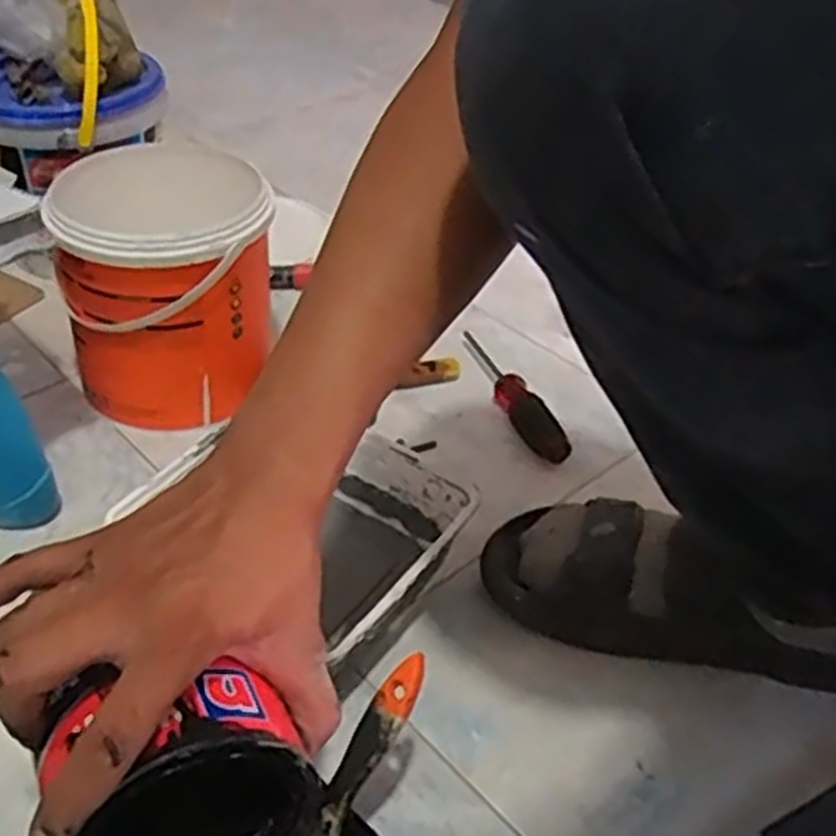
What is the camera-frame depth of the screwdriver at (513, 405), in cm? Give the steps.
Edge pixels: (467, 331), (561, 463)
Actual span across the line of sight ~ 14.7 cm
Span in the image = sqrt((561 - 467)**2 + (463 - 331)**2) = 162 px
Focal length ~ 920 px
Distance from the camera = focal length * actual span / span in the image = 920 * 14.7 / 162 = 83.5 cm
